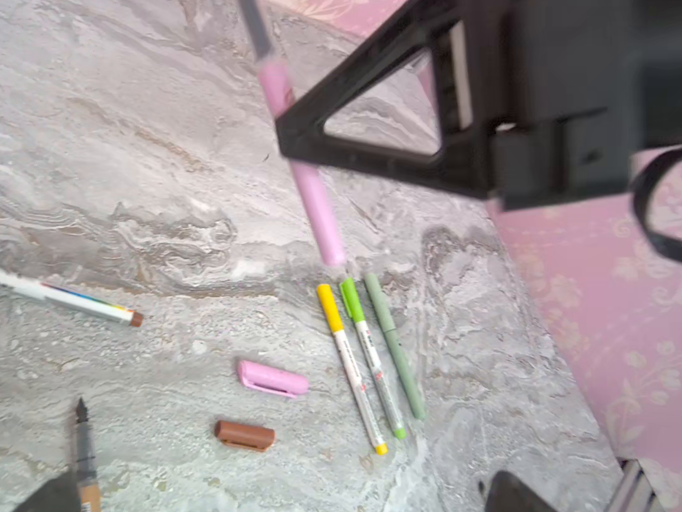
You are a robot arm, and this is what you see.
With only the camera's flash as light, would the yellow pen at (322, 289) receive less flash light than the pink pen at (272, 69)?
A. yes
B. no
A
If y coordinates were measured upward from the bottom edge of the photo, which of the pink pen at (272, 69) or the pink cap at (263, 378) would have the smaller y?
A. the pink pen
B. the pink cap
B
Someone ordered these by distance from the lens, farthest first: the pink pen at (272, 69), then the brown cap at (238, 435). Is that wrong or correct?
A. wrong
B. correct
A
